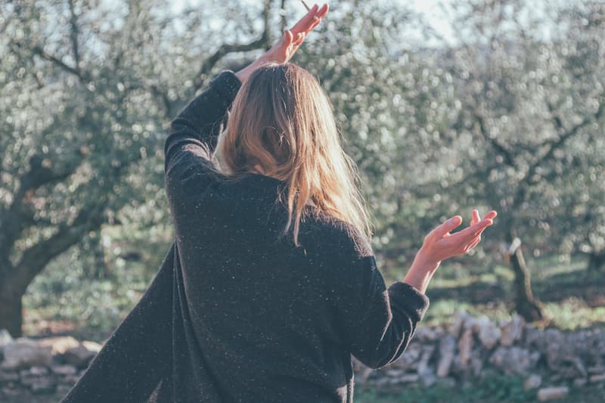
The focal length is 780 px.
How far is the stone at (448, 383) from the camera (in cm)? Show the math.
Edges: (437, 381), (456, 383)
True size ~ 17.5 cm
Apparent size = sqrt((456 - 437)**2 + (383 - 381)**2) = 19 px
Distance = focal length * true size / apparent size = 780 * 17.5 / 19 = 718.4 cm
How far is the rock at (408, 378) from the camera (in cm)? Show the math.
Edges: (399, 379), (419, 377)
True size ~ 18.7 cm
Apparent size = sqrt((419 - 399)**2 + (379 - 377)**2) = 20 px
Distance = focal length * true size / apparent size = 780 * 18.7 / 20 = 729.3 cm
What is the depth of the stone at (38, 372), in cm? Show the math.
Edges: (28, 371), (48, 372)
True size ~ 19.4 cm
Apparent size = sqrt((48 - 28)**2 + (372 - 371)**2) = 20 px
Distance = focal length * true size / apparent size = 780 * 19.4 / 20 = 756.6 cm
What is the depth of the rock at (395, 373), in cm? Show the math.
Edges: (385, 372), (404, 372)
True size ~ 18.2 cm
Apparent size = 404 - 385 = 19 px
Distance = focal length * true size / apparent size = 780 * 18.2 / 19 = 747.2 cm
